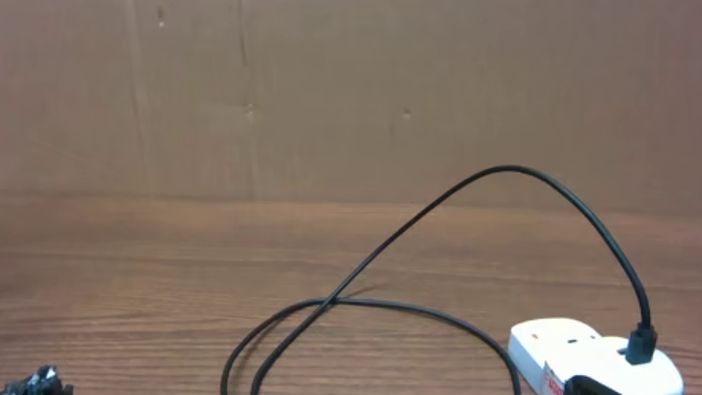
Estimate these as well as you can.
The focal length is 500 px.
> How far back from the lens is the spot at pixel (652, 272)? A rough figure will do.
Approx. 19 inches
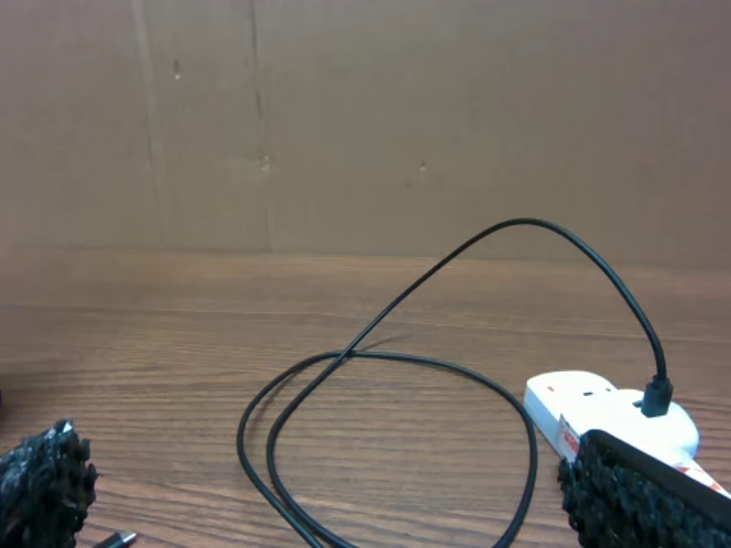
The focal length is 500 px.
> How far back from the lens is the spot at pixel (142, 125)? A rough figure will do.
Approx. 23 inches
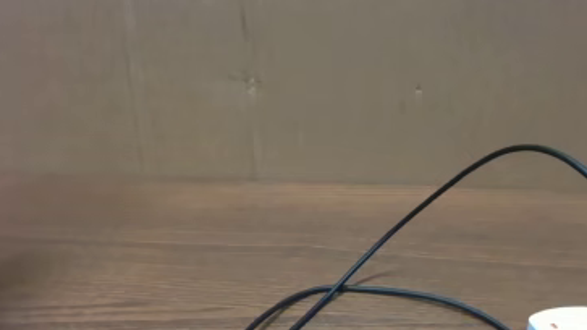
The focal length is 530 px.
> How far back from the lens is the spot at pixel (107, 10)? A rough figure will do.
Approx. 25 inches
